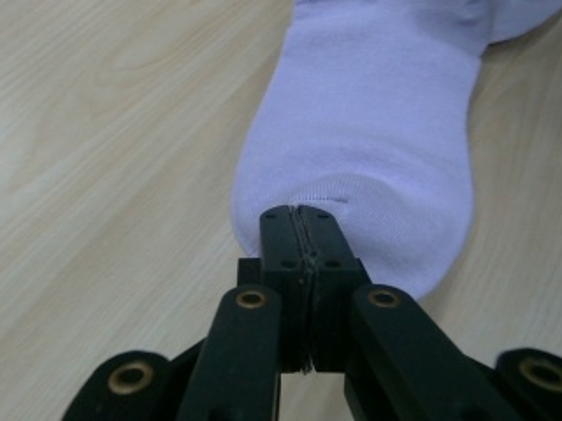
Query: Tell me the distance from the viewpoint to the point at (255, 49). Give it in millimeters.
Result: 221
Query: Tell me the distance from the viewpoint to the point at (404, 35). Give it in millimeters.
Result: 192
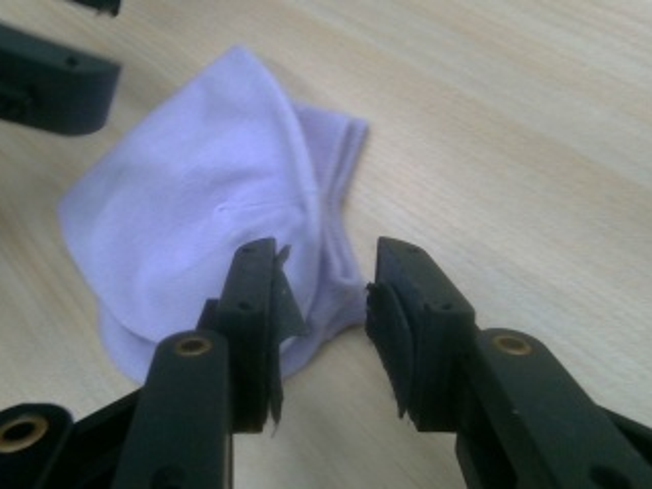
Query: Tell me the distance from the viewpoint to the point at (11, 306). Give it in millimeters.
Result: 155
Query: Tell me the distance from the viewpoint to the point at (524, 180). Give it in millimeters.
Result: 135
